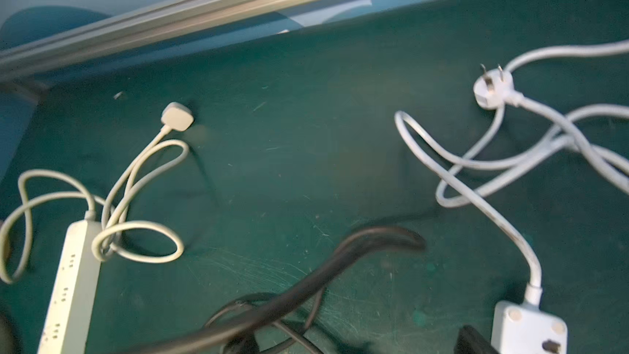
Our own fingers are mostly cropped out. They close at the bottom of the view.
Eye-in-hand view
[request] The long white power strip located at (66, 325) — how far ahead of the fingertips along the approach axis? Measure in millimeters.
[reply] Close to 154 millimeters.
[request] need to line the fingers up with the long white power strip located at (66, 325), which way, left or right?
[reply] Hmm, left.
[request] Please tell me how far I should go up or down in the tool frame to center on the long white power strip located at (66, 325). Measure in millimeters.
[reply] You'd move 181 millimeters down.
